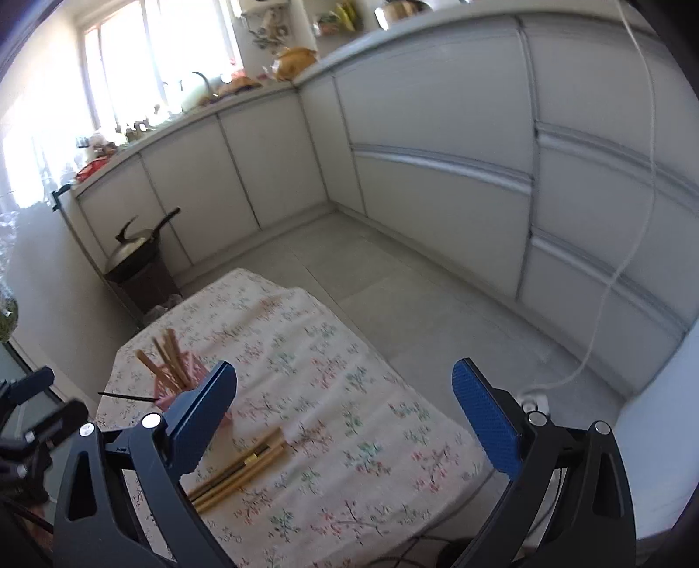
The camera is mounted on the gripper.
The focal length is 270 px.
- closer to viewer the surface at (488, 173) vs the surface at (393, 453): surface at (393, 453)
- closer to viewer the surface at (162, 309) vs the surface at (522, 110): surface at (522, 110)
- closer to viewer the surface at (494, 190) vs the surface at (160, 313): surface at (494, 190)
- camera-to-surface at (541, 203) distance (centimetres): 40.7
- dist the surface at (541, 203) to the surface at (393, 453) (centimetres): 50.6
